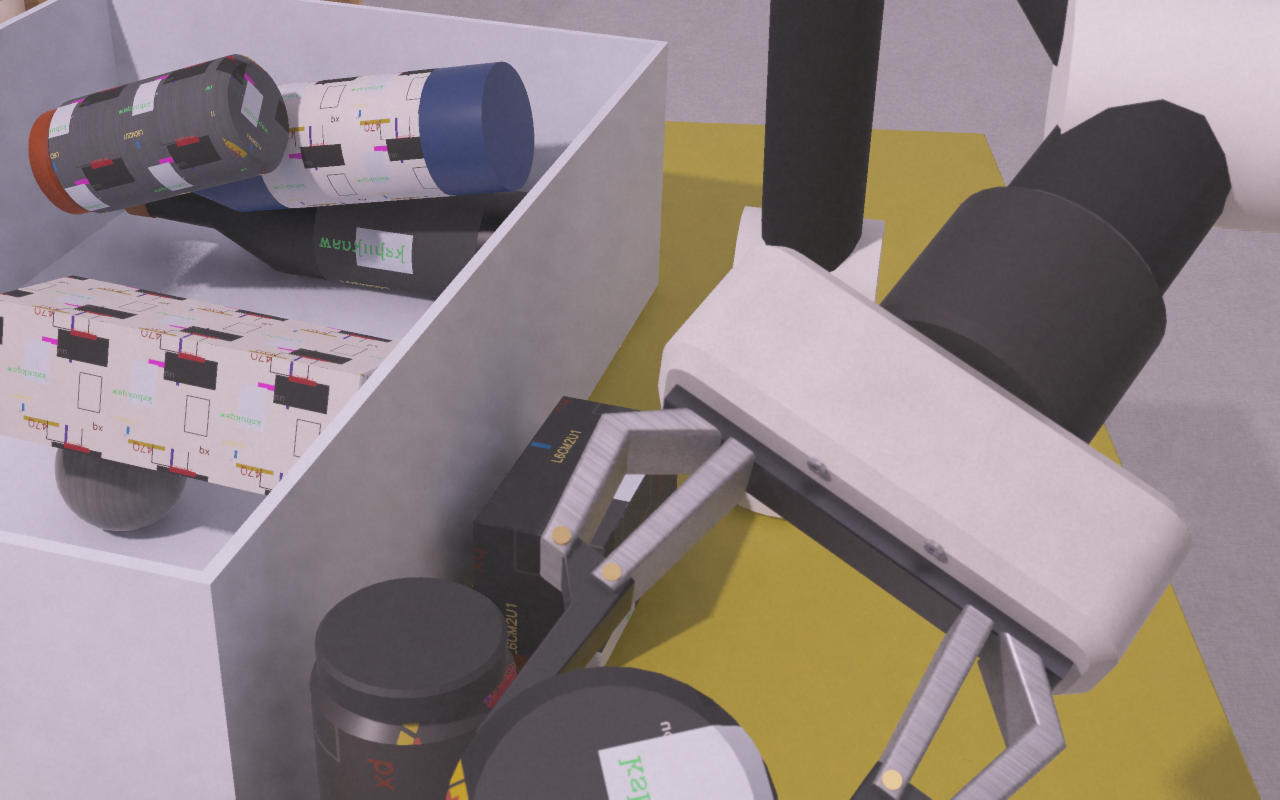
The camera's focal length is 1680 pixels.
Q1. I'm trying to figure out how much farther back point [305, 4] is than the jar at [404, 687]. Any idea? No need to be exact. Tell me briefly.
A1. It's 54cm farther away.

Q2. Pick the farther one: the box at [173, 380] or the bottle at [396, 140]. Tell me briefly.
A2. Probably the bottle.

Q3. Distance from point [1254, 278] to point [873, 656]? No need to be exact. Tell me briefly.
A3. Around 210cm.

Q4. Depth reading at point [1028, 150]? No need to be exact. Tell me briefly.
A4. The depth is 315cm.

Q5. how far away is point [391, 42] from the camera in this shot
No need to be exact. Tell me briefly.
A5. 111cm.

Q6. How far is point [151, 527] from me, looking through this camera? No need to be exact. Tell me briefly.
A6. I'd estimate 87cm.

Q7. How far away does point [873, 656] sit from the point where this was shot? No need to be exact. Tell me briefly.
A7. 81cm, roughly.

Q8. Is point [1200, 474] further back in the scene than point [1254, 278]? Yes or no?
A8. No

